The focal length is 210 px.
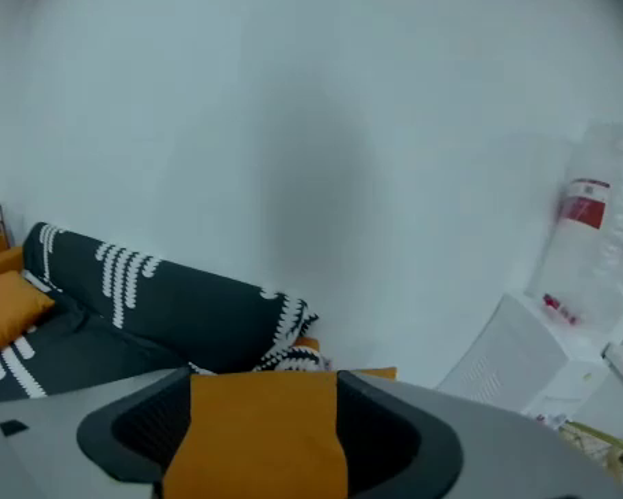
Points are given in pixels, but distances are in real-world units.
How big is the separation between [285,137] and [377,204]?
0.25 m

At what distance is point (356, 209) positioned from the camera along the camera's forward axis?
1.582ft

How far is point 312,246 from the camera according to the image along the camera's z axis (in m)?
0.51

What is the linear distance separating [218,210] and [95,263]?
1.825ft

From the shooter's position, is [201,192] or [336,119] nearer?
[336,119]

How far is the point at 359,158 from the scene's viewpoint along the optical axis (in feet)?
1.48

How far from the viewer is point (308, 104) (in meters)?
0.42

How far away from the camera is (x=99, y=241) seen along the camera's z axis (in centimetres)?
53.6

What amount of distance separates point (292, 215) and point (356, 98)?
30.0 centimetres

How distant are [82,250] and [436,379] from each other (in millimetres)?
1414

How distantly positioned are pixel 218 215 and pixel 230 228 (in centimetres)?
4.7

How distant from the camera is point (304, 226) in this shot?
0.50m

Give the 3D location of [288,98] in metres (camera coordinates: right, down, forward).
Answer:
(-0.038, -0.339, 0.420)

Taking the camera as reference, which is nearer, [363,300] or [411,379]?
[363,300]

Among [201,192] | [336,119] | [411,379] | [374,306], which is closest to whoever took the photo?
[336,119]

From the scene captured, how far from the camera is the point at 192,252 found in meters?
0.54

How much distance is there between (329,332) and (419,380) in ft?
1.29

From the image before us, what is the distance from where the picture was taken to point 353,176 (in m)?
0.46

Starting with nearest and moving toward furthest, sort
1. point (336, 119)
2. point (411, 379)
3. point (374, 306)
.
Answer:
point (336, 119) < point (374, 306) < point (411, 379)

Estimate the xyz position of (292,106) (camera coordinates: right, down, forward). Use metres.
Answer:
(-0.030, -0.320, 0.426)

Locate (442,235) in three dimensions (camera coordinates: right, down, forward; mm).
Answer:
(317, -39, 483)

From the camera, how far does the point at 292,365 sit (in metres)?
0.46
